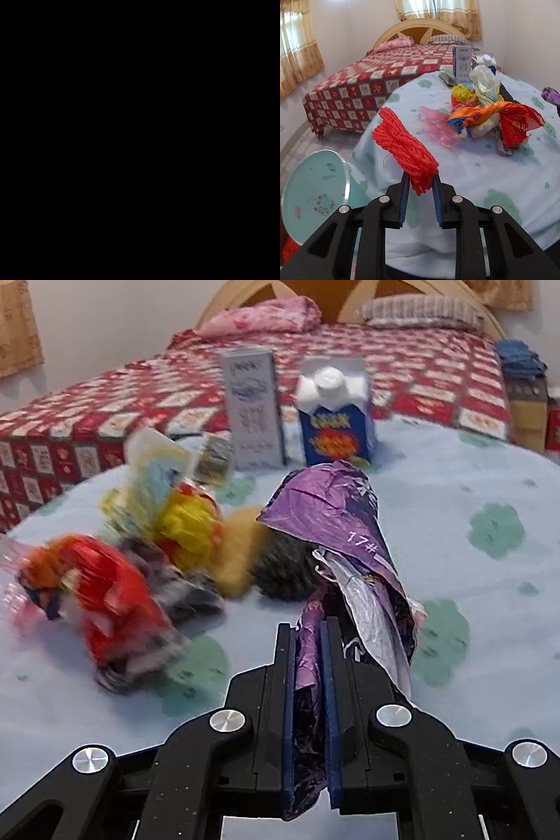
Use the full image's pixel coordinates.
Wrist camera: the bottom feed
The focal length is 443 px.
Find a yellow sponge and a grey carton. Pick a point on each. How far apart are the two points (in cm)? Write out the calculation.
Yellow sponge: at (239, 547), depth: about 30.1 cm
Grey carton: at (252, 418), depth: about 45.9 cm
Gap in the image plane: about 12.7 cm
Depth gap = 45.9 - 30.1 = 15.8 cm
Distance = sqrt(gap in the image plane^2 + depth gap^2) = sqrt(12.7^2 + 15.8^2) = 20.3 cm
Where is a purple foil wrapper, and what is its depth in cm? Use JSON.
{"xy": [343, 534], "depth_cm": 15.6}
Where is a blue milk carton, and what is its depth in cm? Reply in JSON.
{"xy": [332, 423], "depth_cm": 44.2}
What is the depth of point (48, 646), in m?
0.250
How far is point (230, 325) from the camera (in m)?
2.209
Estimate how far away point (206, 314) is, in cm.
268.7
